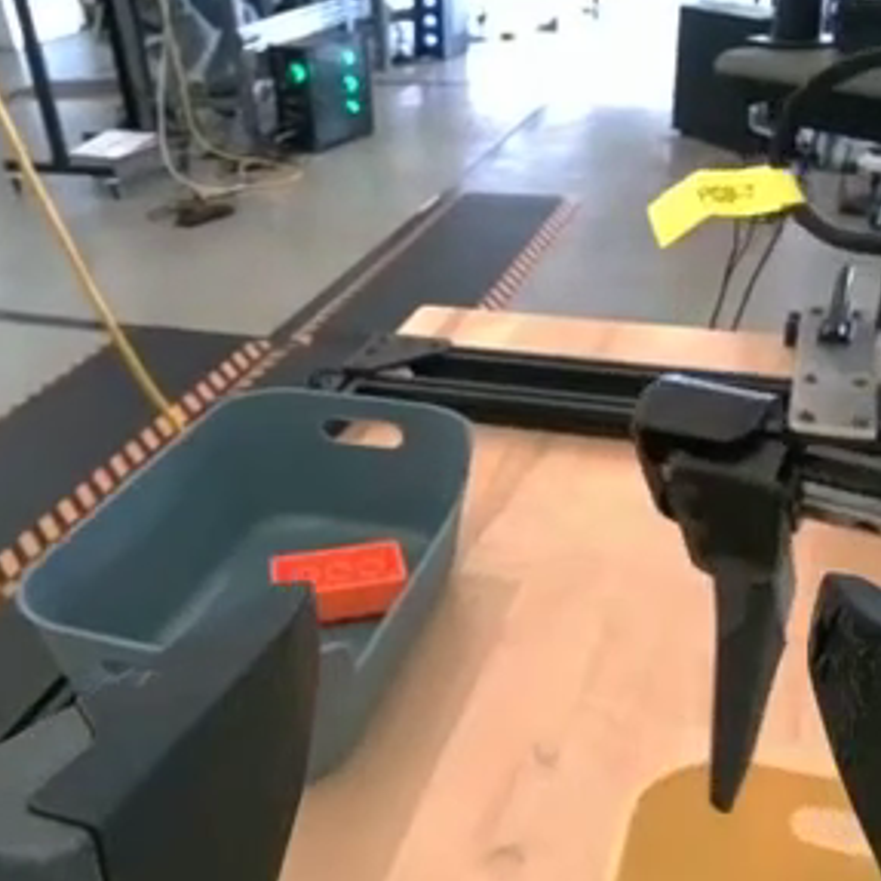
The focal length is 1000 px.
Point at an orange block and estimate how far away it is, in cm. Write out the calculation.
Pixel: (357, 575)
Edge pixels: (335, 547), (346, 620)
Span in pixels = √((346 − 335)² + (620 − 547)²) = 74 px
Real span ≈ 3.8 cm
Distance from the camera = focal length × real span / span in pixels = 1000 × 3.8 / 74 = 51.4 cm
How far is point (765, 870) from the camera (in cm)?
31.8
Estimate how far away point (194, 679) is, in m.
0.081
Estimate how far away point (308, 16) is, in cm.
458.9
